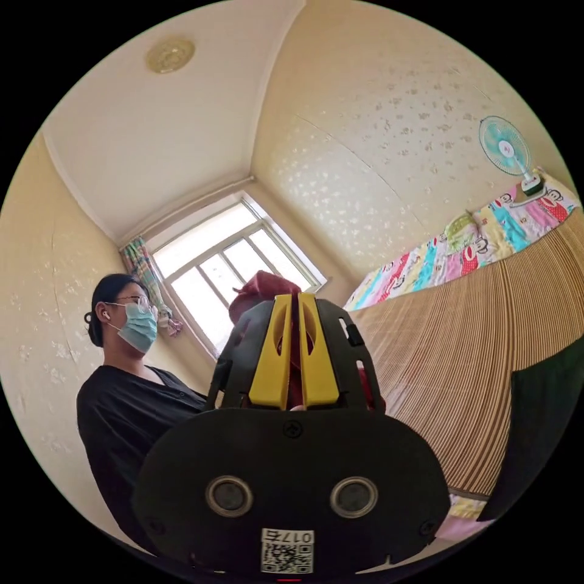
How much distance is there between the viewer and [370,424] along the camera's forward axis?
43 mm

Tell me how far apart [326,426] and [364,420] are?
0.043ft

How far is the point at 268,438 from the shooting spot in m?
0.042

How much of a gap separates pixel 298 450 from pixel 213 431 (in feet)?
0.092

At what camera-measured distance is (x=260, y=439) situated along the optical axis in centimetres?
4.1

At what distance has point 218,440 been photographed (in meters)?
0.040

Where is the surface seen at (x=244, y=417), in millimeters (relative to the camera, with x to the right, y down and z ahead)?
(-15, 40, 47)

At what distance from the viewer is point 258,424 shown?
0.045m

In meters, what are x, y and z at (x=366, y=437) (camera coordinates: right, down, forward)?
(0.025, 0.045, 0.040)

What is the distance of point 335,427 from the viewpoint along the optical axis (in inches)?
1.73

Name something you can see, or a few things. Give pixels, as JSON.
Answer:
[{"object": "dark garment", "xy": [541, 420]}]

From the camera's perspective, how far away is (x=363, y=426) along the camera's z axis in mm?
43

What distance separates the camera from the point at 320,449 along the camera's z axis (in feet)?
0.127

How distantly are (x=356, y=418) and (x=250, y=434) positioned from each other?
0.035 meters
